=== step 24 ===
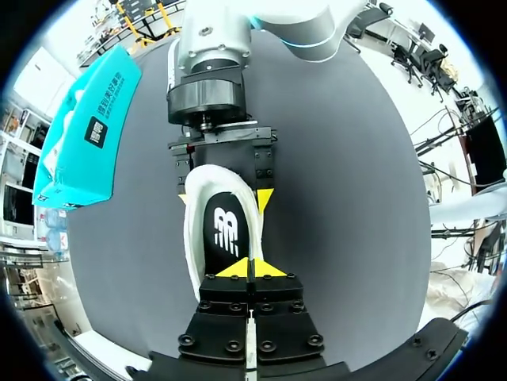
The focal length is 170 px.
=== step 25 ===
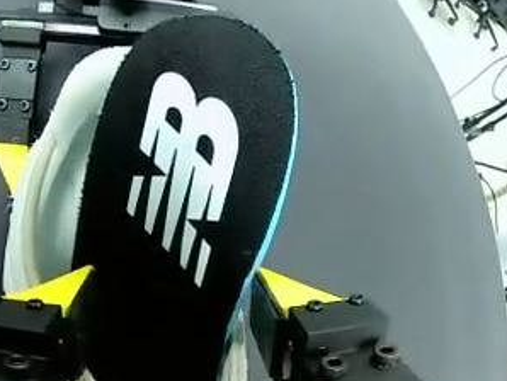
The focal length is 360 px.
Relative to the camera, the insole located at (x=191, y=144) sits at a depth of 9.6 centimetres.
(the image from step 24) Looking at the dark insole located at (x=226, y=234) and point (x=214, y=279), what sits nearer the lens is point (x=214, y=279).
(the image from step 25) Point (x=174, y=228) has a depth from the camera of 9.9 centimetres.
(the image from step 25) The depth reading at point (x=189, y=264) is 9.9 centimetres.
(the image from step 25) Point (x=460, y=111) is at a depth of 202.2 centimetres.
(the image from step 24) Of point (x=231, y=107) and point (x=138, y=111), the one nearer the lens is point (x=231, y=107).
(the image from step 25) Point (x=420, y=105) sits 38.1 centimetres from the camera.
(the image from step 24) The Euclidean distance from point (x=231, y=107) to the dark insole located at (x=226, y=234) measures 14.1 centimetres.
